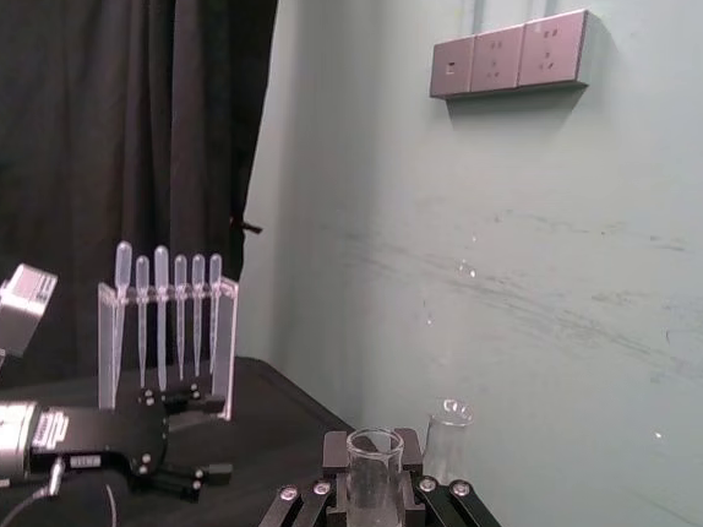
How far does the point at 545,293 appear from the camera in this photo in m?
0.728

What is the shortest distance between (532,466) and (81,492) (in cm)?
63.2

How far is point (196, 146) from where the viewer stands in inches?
35.45

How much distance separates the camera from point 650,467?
61.7cm

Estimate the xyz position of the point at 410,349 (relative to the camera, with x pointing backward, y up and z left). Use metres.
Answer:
(-0.966, -0.173, -0.118)

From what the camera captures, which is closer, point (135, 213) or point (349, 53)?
point (135, 213)

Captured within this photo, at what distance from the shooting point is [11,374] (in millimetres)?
1100

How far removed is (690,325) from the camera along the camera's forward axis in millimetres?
580

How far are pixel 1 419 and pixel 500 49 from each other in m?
0.753

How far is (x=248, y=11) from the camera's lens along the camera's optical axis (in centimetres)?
109.6

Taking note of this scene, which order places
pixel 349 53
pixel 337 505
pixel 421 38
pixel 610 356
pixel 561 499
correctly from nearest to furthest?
1. pixel 337 505
2. pixel 610 356
3. pixel 561 499
4. pixel 421 38
5. pixel 349 53

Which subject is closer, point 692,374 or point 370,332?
point 692,374

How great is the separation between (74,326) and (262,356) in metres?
0.550

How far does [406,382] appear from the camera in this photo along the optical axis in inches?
38.57

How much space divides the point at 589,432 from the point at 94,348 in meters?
1.054

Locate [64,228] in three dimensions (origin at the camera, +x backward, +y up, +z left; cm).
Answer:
(-108.3, 8.0, 65.6)

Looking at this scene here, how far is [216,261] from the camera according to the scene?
62.3cm

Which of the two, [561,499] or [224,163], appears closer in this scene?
[561,499]

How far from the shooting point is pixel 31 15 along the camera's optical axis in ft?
3.211

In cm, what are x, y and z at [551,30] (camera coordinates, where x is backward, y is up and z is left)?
(-66.3, 31.6, -27.1)

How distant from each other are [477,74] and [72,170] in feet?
2.873

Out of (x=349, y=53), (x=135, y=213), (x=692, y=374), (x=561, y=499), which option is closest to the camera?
(x=692, y=374)

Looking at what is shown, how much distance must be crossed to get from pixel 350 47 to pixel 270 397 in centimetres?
77.5
